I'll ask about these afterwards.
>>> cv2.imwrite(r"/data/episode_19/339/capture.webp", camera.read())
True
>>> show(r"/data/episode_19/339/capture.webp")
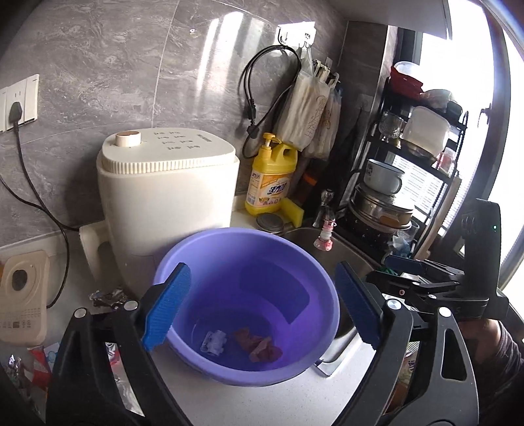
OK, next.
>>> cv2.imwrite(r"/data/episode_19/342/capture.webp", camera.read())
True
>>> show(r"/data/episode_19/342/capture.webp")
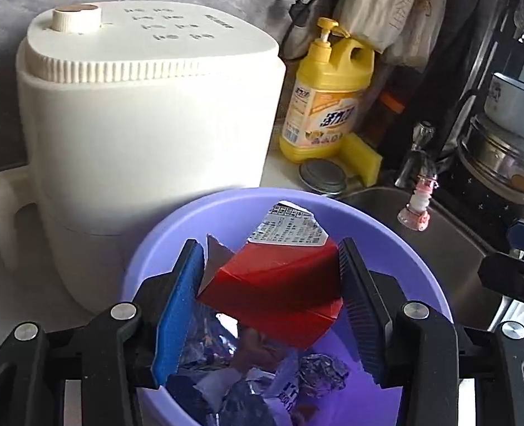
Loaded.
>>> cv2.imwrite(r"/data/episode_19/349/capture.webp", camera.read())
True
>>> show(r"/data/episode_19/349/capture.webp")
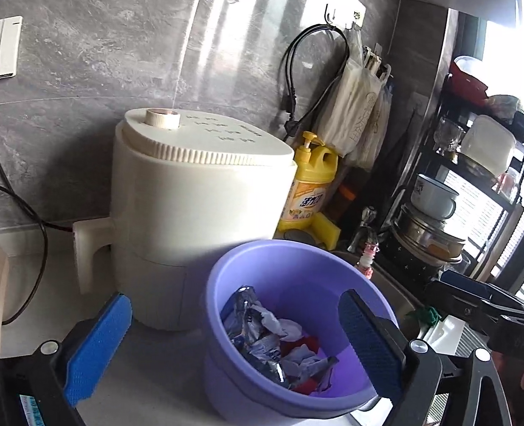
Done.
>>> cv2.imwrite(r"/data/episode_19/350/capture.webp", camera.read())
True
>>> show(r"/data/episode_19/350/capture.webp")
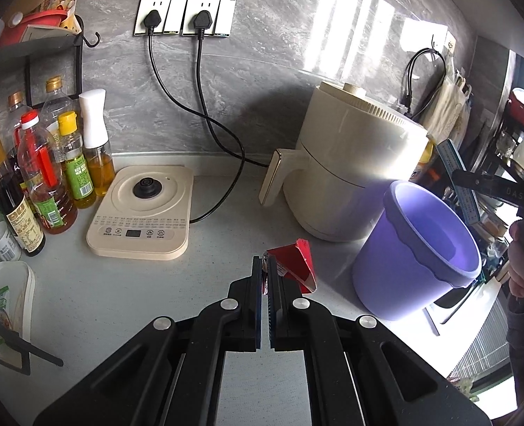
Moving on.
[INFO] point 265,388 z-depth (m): 0.190
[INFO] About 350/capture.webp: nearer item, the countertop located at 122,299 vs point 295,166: countertop located at 122,299
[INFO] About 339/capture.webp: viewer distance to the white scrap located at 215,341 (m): 0.250
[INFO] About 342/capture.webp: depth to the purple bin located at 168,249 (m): 0.201
